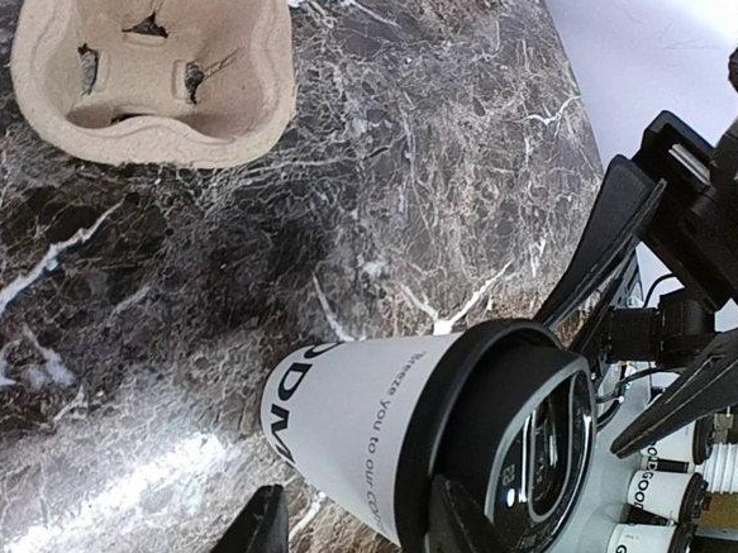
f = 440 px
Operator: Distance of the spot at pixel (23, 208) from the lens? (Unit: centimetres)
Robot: 12.4 cm.
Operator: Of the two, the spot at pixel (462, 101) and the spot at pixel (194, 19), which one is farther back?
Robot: The spot at pixel (462, 101).
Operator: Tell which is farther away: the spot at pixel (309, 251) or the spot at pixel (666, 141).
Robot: The spot at pixel (309, 251).
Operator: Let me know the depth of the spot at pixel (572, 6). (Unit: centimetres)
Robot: 50.6 cm.
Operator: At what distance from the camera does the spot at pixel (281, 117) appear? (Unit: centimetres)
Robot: 15.1 cm.
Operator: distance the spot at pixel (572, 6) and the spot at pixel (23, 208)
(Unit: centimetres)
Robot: 68.3 cm.
